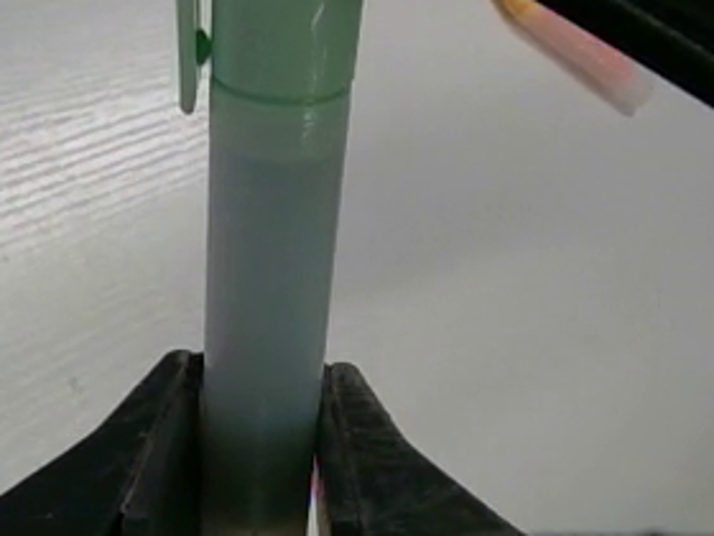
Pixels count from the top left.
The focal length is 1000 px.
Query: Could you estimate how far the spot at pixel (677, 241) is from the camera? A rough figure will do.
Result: Approximately 49 centimetres.
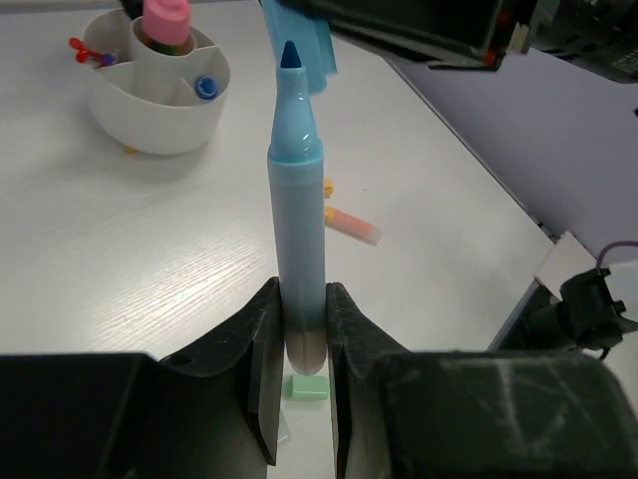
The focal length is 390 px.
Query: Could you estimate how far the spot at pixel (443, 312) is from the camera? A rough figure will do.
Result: Approximately 53 centimetres.
